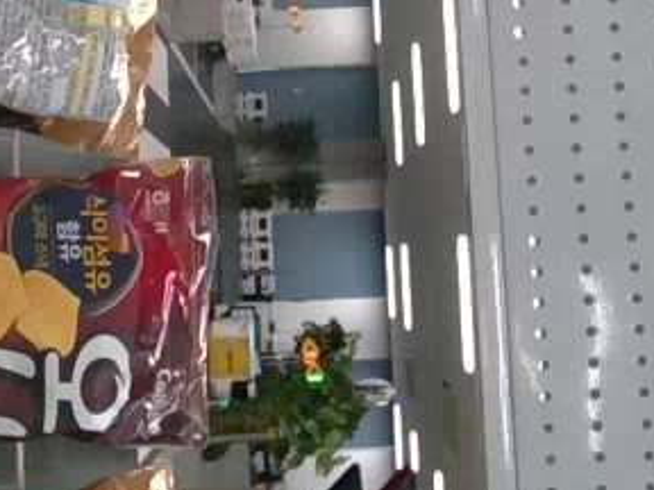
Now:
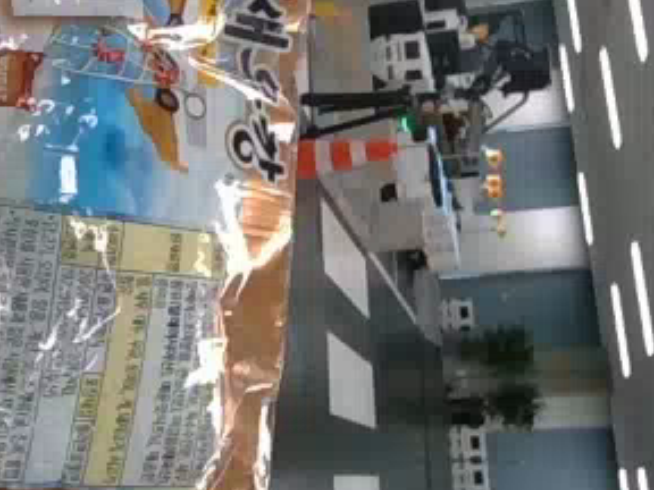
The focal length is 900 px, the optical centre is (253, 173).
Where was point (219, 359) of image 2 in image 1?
[124, 64]
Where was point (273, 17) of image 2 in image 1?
out of view
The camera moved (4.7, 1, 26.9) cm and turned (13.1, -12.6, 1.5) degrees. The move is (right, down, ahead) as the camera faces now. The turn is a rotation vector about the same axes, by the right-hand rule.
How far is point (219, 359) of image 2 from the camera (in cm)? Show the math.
Same point in image 1: (124, 64)
Lens distortion: small
With the camera's turn undone = (124, 64) rotated by (-13.1, 12.6, -1.5) degrees = (324, 272)
Parallax in x = 324 - 219 = 105 px
Pixels from centre = 324 - 253 = 71 px
Depth = (focal length * move right - pixels from centre * move ahead) / parallax = (900 * 4.7 - 71 * 26.9) / 105 = (4230 - 1909.9) / 105 = 2320.1 / 105 = 22.1 cm
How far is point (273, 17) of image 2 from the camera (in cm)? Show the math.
Same point in image 1: out of view, so can't triangulate
Depth by eye ≈ 23.0 cm
